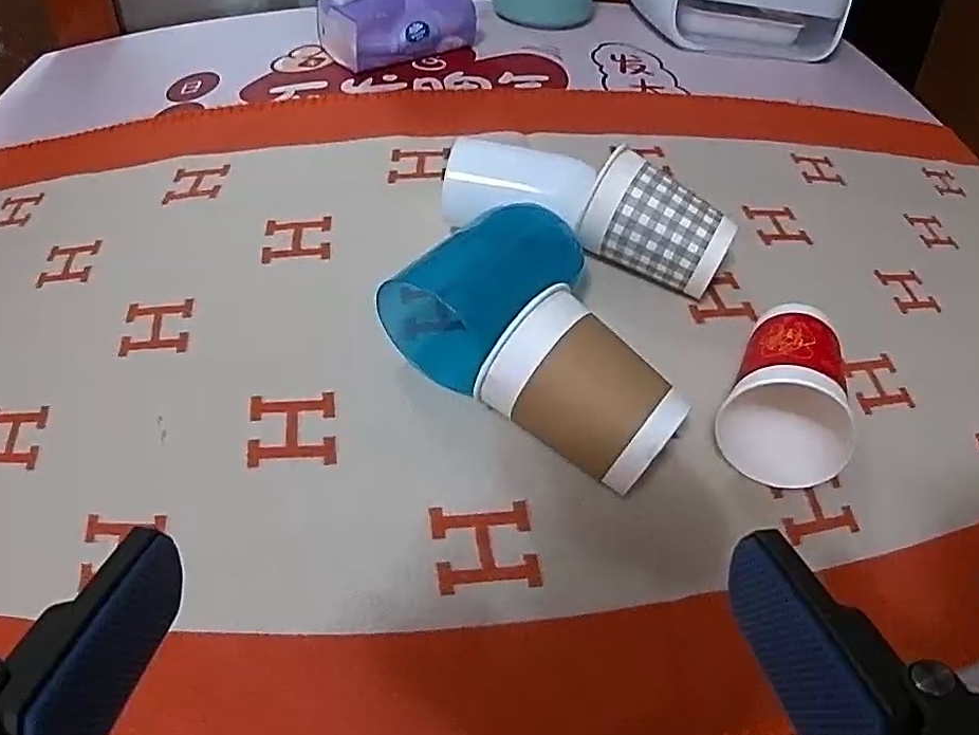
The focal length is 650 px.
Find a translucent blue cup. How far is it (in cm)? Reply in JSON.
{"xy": [447, 309], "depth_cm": 30.7}
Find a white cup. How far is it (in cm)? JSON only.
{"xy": [488, 176], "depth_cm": 37.4}
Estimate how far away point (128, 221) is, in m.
0.434
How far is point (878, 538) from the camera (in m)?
0.274
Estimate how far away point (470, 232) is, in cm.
33.4
